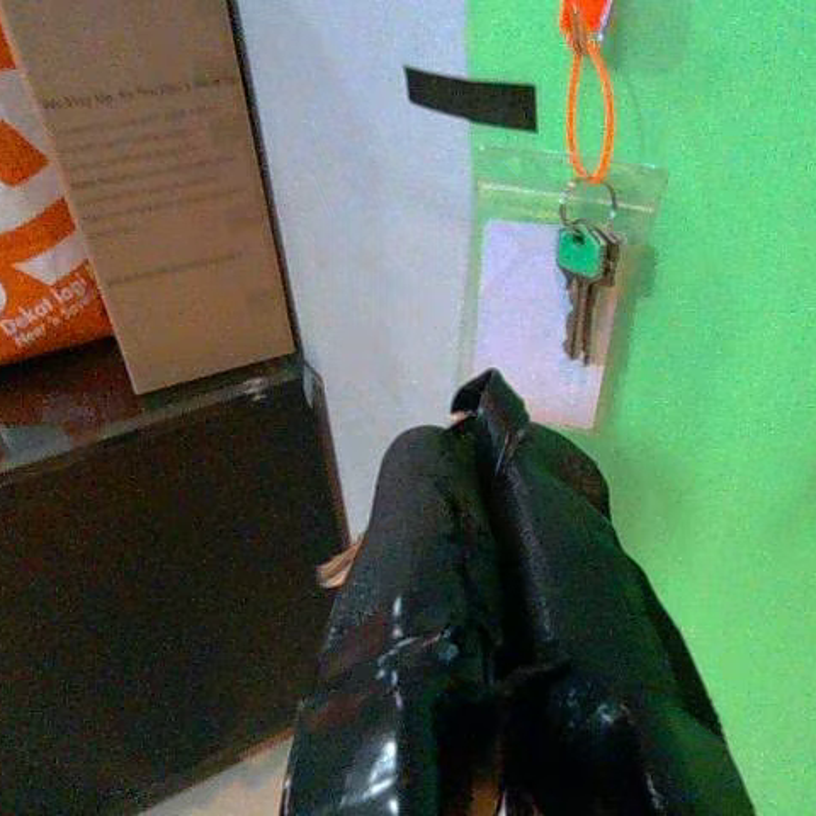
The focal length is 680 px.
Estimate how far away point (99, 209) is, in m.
0.56
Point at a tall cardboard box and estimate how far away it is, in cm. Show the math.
Pixel: (150, 187)
Edges: (69, 198), (256, 146)
Span in the image = √((256 − 69)² + (198 − 146)²) = 194 px
Physical span ≈ 15.8 cm
Depth = focal length × physical span / span in the image = 680 × 15.8 / 194 = 55.4 cm
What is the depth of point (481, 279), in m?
0.25
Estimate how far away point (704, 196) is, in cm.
20.7
